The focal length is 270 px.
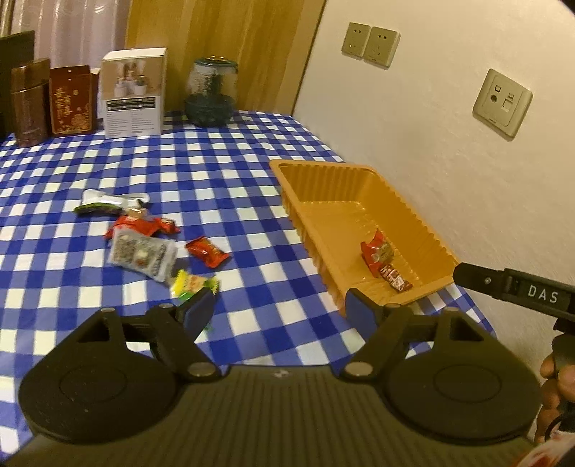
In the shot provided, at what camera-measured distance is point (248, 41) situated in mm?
578

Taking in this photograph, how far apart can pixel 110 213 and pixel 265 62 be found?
571 mm

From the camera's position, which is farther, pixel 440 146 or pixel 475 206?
pixel 440 146

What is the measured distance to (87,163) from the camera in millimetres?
400

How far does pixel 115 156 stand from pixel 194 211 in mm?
235

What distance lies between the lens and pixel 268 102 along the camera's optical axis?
0.736 meters

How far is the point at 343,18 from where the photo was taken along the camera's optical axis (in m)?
0.521

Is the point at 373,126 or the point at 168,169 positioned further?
the point at 373,126

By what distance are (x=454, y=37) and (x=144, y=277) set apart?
597 mm

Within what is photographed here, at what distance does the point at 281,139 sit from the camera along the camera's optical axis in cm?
62.9

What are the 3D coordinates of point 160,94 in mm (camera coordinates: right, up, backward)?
(-244, 271, -464)

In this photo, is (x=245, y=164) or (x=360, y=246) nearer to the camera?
(x=360, y=246)

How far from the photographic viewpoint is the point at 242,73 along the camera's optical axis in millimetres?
640

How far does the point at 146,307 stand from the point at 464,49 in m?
0.590

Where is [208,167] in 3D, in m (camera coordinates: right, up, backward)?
(-0.128, 0.106, -0.465)

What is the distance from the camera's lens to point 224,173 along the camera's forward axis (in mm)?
461

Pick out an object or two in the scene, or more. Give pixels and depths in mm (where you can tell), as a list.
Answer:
- orange plastic tray (323, 166): 426 mm
- clear packet (142, 257)
- dark red bar (395, 278): 336 mm
- green-silver packet (107, 201): 319 mm
- white box (133, 93): 439 mm
- red packet (377, 249): 346 mm

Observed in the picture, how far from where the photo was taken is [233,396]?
5.1cm
